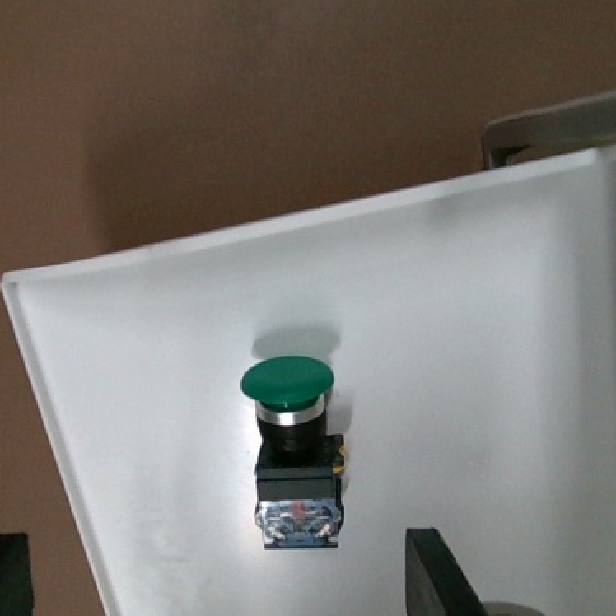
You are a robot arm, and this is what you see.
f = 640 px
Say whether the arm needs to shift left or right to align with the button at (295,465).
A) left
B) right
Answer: B
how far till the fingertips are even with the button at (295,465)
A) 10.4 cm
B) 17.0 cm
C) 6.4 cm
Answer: A
